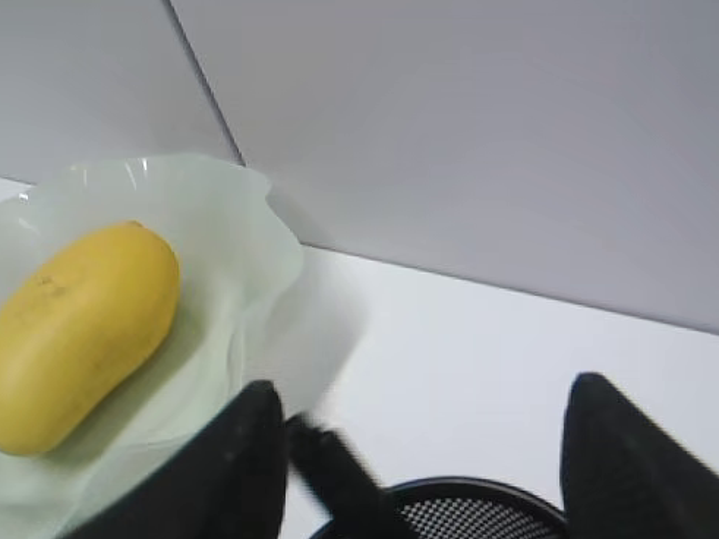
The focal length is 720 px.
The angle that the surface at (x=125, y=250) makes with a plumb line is 61 degrees.
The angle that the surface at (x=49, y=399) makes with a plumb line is 22 degrees.
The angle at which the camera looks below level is 41 degrees.
